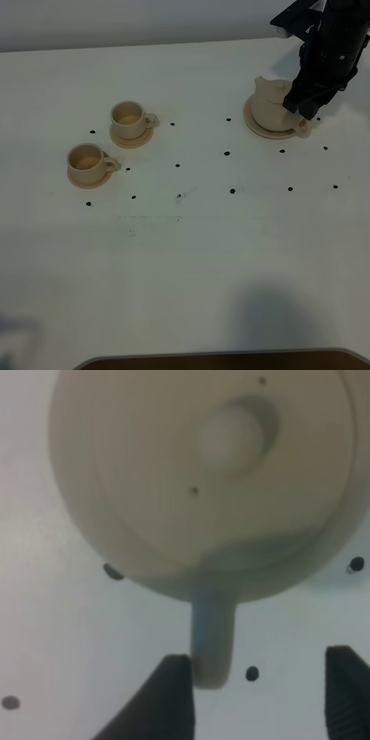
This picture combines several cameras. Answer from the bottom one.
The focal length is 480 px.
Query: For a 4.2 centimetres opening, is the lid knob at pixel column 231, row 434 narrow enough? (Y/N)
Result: Y
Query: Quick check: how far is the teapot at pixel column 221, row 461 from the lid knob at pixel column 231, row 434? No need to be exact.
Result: Roughly 1 centimetre
